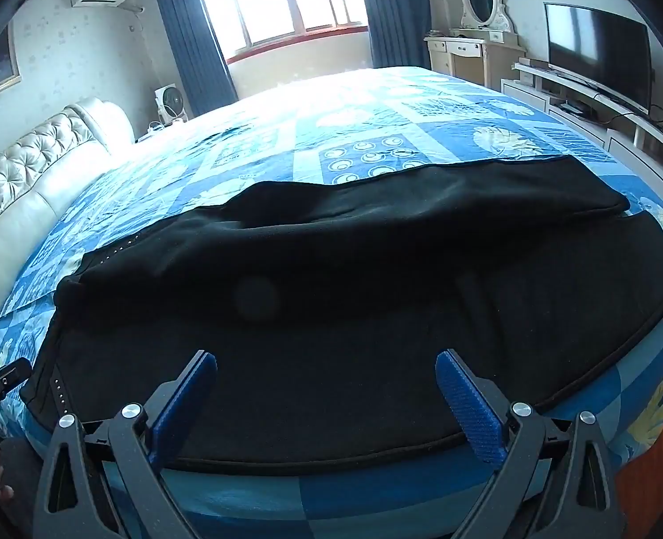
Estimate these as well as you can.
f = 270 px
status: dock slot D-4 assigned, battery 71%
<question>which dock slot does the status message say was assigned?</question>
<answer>the assigned dock slot is D-4.</answer>
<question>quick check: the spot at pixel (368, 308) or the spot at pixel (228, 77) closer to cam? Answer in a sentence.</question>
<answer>Of the two, the spot at pixel (368, 308) and the spot at pixel (228, 77), the one nearest the camera is the spot at pixel (368, 308).</answer>
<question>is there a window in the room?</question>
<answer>yes, at the back</answer>
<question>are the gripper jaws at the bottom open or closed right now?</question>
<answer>the grippers look open, with nothing held between their jaws.</answer>
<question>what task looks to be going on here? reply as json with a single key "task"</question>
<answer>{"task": "folding a black garment on a bed"}</answer>
